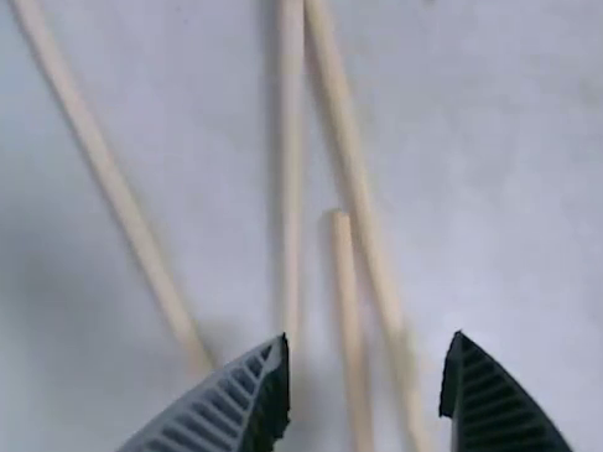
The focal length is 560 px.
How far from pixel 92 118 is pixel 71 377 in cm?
7.5

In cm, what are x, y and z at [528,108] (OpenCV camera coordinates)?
(5.3, -2.7, 13.0)

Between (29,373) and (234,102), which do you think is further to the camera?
(29,373)

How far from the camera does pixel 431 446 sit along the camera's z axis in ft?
0.50

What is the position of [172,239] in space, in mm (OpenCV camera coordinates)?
(-34, 4, 150)

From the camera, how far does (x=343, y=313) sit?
0.15 meters

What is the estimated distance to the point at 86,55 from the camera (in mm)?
142

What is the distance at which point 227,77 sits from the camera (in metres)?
0.14

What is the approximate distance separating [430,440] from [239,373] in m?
0.07

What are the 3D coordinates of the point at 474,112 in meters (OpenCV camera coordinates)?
(0.041, -0.027, 0.132)

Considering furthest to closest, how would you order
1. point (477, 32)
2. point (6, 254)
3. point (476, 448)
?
point (6, 254), point (477, 32), point (476, 448)

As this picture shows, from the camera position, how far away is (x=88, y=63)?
0.14 m

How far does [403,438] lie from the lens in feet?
0.50

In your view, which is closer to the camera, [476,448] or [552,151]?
[476,448]

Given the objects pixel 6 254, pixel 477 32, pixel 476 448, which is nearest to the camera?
pixel 476 448

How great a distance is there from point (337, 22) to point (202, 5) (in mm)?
32

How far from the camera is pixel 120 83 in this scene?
0.469 ft

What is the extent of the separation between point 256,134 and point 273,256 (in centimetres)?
3.2

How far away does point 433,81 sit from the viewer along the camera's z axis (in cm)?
13.2

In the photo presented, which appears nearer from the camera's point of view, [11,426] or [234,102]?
[234,102]

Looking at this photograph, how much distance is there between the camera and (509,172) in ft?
0.44

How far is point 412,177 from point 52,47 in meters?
0.09

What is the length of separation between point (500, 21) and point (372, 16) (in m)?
0.03
